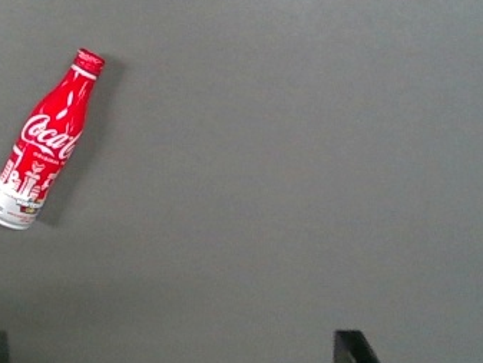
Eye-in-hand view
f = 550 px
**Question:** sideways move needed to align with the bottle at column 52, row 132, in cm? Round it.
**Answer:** left 13 cm

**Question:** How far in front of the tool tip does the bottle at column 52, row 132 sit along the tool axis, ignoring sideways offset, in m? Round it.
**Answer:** roughly 0.37 m

